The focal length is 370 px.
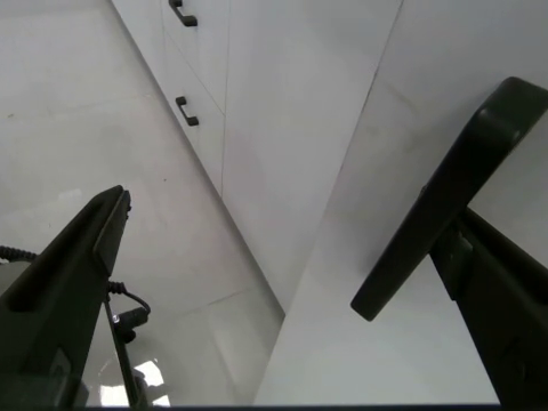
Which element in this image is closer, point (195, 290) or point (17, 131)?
point (195, 290)

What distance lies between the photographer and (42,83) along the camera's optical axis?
42.45 inches

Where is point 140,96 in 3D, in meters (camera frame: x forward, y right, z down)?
(1.114, -0.408, -0.331)

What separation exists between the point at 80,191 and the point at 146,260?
0.852ft

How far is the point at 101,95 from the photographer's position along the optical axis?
3.562ft

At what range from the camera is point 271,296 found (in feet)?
2.568

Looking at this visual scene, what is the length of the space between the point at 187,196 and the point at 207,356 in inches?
15.31

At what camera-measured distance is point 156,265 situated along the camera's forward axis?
78.9 cm

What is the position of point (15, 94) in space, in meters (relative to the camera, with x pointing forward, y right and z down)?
(1.033, -0.754, -0.324)

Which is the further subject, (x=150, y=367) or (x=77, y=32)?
(x=77, y=32)

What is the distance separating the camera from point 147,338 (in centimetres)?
69.4

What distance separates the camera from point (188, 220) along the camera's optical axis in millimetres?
876

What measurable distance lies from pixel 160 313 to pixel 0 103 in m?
0.798

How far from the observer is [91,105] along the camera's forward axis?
1.052m

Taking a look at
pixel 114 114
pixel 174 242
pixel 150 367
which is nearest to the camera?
pixel 150 367

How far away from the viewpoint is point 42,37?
122.3 centimetres

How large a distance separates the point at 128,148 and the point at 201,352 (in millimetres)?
573

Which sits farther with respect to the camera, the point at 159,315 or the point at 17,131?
the point at 17,131

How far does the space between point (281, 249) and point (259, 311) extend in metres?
0.176

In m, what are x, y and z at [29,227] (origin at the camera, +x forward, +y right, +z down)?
(0.789, -0.544, 0.050)

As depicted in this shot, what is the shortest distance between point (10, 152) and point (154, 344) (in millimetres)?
634

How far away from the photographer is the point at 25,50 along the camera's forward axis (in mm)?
1167

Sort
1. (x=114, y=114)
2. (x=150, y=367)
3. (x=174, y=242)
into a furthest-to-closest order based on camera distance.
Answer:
(x=114, y=114)
(x=174, y=242)
(x=150, y=367)
